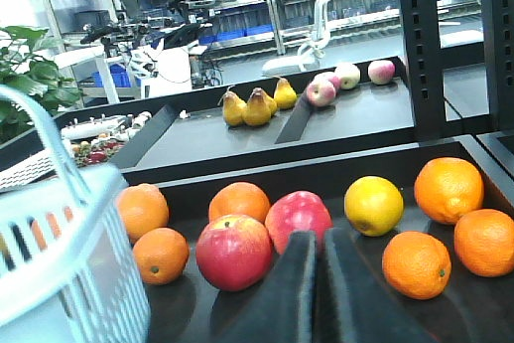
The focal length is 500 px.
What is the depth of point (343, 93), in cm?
158.5
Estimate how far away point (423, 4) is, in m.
0.735
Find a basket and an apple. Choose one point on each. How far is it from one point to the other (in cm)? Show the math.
Basket: pixel (73, 310), depth ≈ 32.8 cm
Apple: pixel (234, 251), depth ≈ 59.1 cm
Difference in the image plane ≈ 6.1 cm
Depth difference = 59.1 - 32.8 = 26.3 cm
Straight-line distance = √(difference in the image plane² + depth difference²) = √(6.1² + 26.3²) = 27.0 cm
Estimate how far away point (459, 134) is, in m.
0.887
